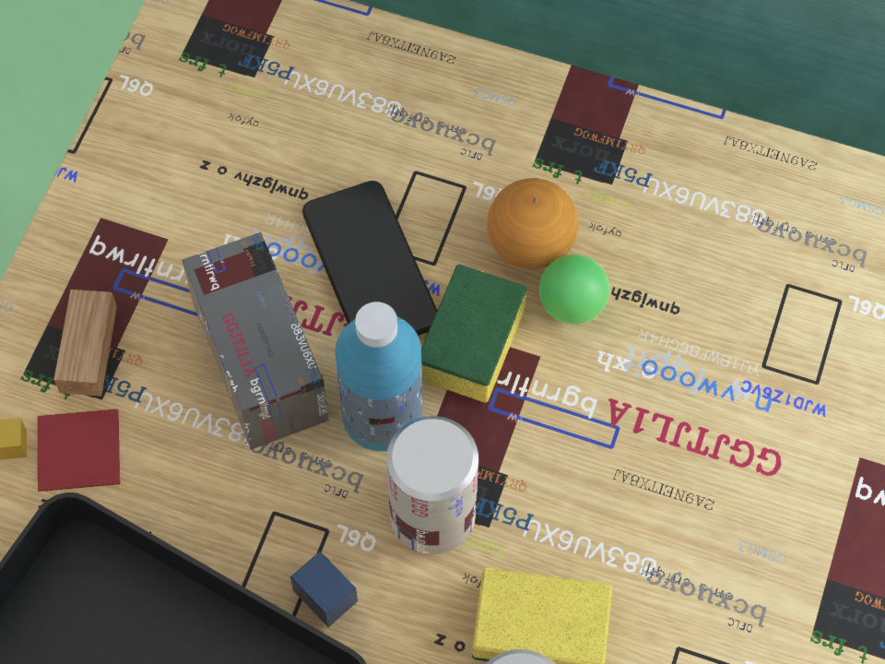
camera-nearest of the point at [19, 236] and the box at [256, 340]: the box at [256, 340]
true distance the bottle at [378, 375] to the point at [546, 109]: 0.37 meters
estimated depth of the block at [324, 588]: 1.37 meters
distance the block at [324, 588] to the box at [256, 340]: 0.20 meters
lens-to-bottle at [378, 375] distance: 1.34 meters
